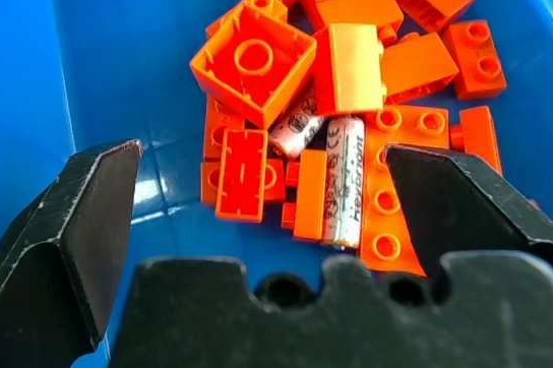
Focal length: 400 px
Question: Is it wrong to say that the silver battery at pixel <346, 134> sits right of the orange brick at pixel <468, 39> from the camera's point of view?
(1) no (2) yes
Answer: 2

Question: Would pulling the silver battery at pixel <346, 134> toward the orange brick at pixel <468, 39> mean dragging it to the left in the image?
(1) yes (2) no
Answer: 2

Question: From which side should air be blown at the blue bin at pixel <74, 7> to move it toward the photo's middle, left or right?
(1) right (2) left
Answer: 2

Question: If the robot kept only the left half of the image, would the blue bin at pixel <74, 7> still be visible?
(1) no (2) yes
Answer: 2

